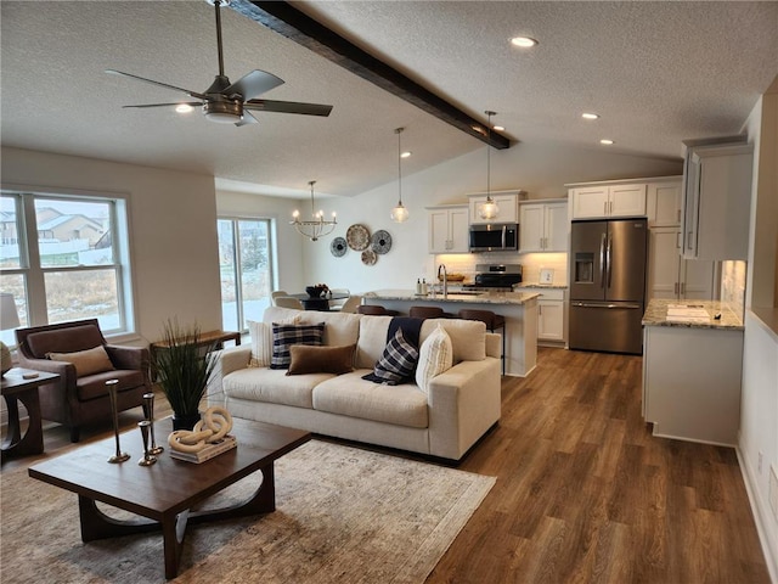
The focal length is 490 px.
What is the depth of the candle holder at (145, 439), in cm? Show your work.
Edge pixels: (147, 421), (147, 466)
Actual span ≈ 23.1 cm
Apparent span = 466 - 421 = 45 px
Distance = focal length × actual span / apparent span = 490 × 23.1 / 45 = 251.5 cm
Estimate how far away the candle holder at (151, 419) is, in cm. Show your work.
Edge pixels: (149, 392), (157, 455)
Actual span ≈ 33.7 cm
Apparent span = √((157 - 149)² + (455 - 392)²) = 64 px
Distance = focal length × actual span / apparent span = 490 × 33.7 / 64 = 258.0 cm
